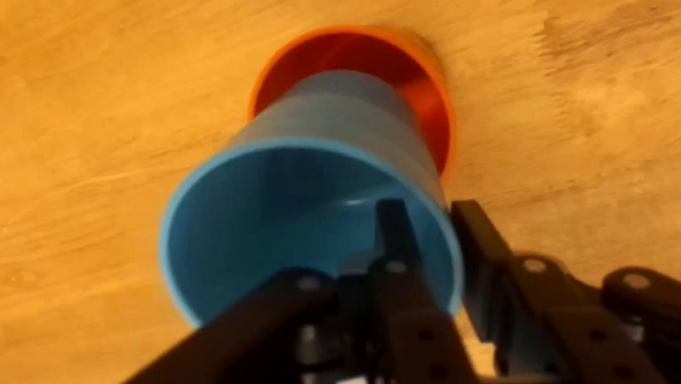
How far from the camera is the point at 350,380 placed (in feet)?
0.412

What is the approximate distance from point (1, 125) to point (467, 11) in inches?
11.17

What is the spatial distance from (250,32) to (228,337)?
23.2 cm

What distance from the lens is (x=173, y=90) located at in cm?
33.1

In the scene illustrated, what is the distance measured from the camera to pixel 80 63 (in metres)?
0.338

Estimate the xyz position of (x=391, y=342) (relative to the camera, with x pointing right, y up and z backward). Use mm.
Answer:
(8, -23, -96)

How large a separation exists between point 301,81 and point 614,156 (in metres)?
0.156

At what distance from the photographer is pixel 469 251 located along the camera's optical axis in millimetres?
154

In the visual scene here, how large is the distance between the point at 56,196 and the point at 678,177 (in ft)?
1.141

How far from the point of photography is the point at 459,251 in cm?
15.2

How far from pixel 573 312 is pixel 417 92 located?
15.9 cm

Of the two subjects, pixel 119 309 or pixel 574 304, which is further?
pixel 119 309

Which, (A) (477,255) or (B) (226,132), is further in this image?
(B) (226,132)

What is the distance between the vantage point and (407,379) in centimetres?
8.7

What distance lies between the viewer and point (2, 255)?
410mm

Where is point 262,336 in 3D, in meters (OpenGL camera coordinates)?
(-0.013, -0.024, -0.104)

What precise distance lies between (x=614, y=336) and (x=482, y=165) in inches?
8.35

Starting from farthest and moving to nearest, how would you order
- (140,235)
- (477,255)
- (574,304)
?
(140,235) → (477,255) → (574,304)

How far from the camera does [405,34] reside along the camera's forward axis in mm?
285

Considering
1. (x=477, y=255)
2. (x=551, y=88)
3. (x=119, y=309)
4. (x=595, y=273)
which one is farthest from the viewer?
(x=119, y=309)

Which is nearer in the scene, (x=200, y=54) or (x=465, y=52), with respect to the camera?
(x=465, y=52)

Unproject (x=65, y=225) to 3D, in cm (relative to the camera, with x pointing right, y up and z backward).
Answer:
(-17.6, -2.1, -38.6)

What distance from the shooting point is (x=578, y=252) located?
0.312m
